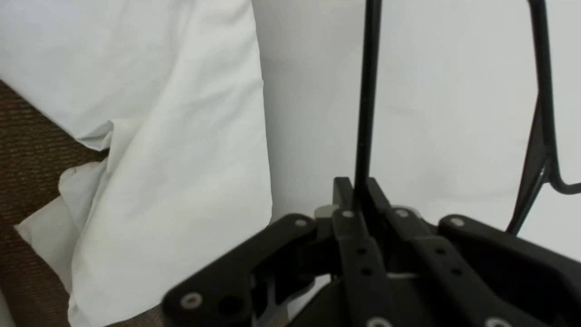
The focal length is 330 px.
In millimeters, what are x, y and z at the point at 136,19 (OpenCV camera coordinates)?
(-107, -99, 228)

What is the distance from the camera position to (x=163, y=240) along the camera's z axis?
0.25m

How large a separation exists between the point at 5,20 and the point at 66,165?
9.6cm

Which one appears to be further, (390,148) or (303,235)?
(390,148)

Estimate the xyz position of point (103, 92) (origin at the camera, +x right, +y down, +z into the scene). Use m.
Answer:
(-0.127, -0.048, 0.223)

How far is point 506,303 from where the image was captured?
74mm

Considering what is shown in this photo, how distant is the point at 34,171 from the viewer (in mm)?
230

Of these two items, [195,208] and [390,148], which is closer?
[195,208]

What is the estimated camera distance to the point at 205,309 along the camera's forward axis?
0.08 m

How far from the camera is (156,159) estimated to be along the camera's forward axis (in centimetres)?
23.7

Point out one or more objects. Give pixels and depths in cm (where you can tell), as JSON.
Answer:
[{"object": "hanger", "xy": [368, 91]}, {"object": "white cloth", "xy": [194, 182], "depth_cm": 26.7}]

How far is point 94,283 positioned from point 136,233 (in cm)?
3.9

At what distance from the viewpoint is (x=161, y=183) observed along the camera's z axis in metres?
0.24

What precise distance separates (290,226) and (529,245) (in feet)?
0.26

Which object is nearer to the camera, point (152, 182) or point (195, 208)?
point (152, 182)

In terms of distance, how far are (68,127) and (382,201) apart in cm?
20.2

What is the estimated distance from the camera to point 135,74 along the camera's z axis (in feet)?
0.77

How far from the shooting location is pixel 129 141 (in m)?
0.23
